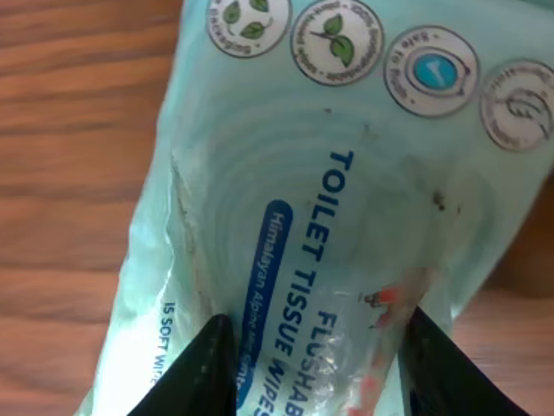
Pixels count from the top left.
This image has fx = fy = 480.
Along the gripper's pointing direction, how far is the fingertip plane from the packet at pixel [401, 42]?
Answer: Approximately 2.6 centimeters
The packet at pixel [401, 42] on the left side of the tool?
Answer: No
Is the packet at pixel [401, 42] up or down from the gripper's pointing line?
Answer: Up
